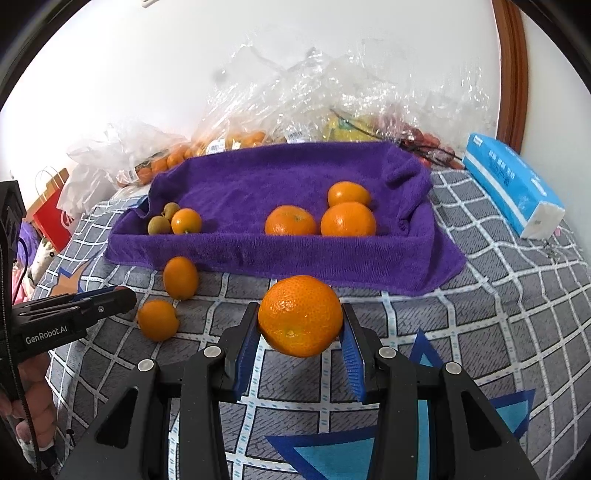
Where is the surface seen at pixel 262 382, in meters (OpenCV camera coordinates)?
(-0.022, 0.079, 0.121)

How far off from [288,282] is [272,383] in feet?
0.220

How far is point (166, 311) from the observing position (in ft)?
0.481

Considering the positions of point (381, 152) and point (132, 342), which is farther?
point (381, 152)

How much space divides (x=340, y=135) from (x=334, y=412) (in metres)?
0.352

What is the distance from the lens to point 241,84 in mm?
328

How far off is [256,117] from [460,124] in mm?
392

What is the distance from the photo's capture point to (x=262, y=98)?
352 mm

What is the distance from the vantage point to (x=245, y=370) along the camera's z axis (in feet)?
0.249

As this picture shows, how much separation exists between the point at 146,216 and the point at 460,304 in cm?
33.5

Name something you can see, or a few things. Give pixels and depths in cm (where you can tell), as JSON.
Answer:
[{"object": "red paper bag", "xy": [52, 211]}, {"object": "blue tissue pack", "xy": [513, 185]}, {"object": "purple towel-lined tray", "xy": [281, 255], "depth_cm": 16.4}]

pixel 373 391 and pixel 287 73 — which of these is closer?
pixel 373 391

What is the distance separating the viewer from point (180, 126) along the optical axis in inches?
17.40

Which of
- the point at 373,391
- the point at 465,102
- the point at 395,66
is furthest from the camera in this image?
the point at 395,66

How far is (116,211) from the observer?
31.8 centimetres

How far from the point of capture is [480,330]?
0.110m

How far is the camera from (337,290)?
0.164m

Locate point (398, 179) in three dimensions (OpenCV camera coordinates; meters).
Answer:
(0.099, -0.072, 0.204)
